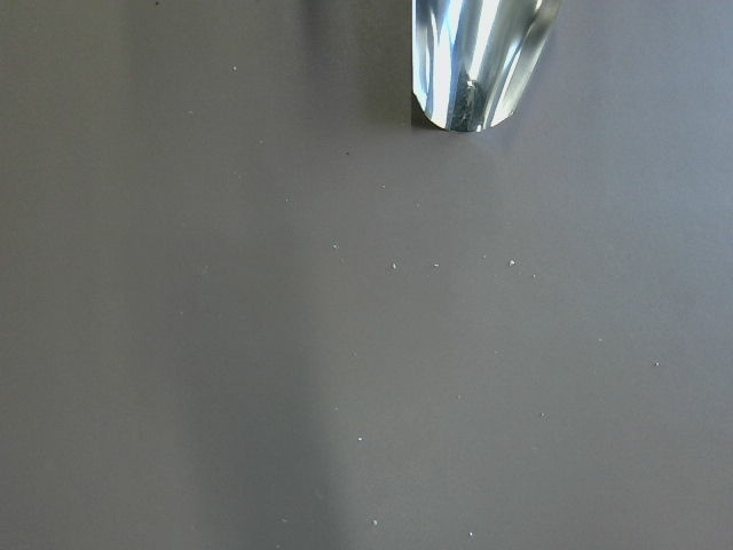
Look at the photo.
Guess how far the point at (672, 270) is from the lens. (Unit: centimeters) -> 35.9
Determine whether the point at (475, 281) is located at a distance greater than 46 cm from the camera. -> no
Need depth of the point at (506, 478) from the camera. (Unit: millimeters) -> 361
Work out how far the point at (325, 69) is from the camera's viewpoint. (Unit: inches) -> 14.1
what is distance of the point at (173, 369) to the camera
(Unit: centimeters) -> 36.2
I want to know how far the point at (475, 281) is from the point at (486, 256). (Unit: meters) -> 0.018
